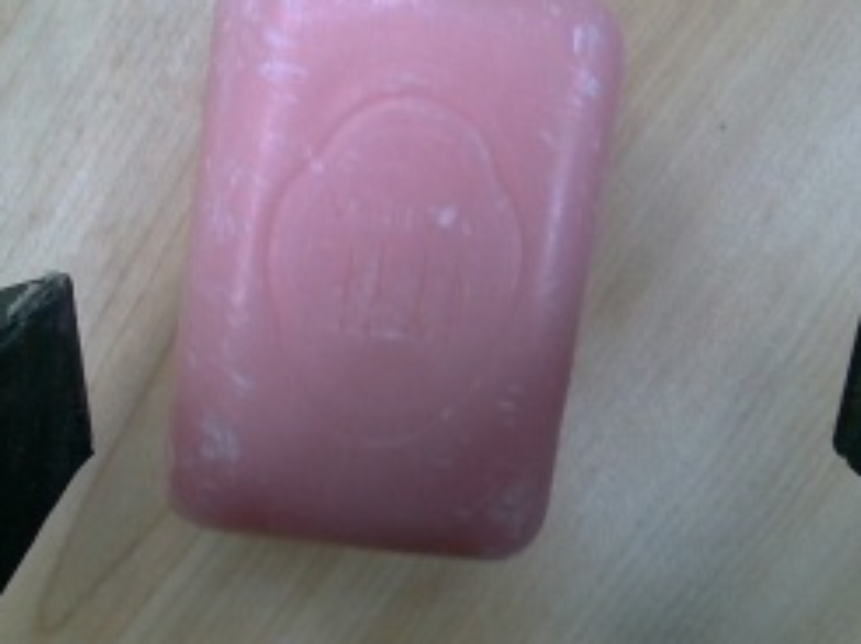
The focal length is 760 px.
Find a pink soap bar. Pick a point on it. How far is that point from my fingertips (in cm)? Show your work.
Where the fingertips would meet: pixel (449, 304), depth ≈ 11.2 cm
Pink soap bar: pixel (414, 89), depth ≈ 9.2 cm
Ahead = object depth - fingertip depth = 9.2 - 11.2 = -2.0 cm
Right of the fingertips ≈ -0.6 cm
Down from the fingertips ≈ -2.6 cm
Distance = √(ahead² + right² + down²) = √((-2.0)² + (-0.6)² + (-2.6)²) = 3.3 cm
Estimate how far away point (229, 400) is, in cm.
9.5
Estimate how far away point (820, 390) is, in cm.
13.1
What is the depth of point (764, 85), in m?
0.12
